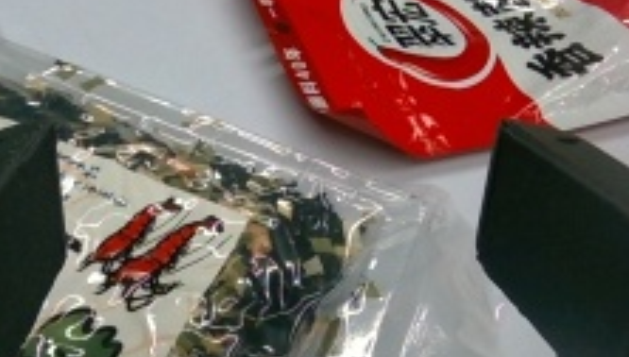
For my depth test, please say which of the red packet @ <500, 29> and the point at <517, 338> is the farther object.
red packet @ <500, 29>
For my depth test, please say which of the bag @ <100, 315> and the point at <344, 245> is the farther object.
point at <344, 245>
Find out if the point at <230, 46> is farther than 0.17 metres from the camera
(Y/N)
Y
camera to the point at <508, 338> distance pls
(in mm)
197
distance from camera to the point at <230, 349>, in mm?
165
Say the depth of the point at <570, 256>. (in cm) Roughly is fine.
9
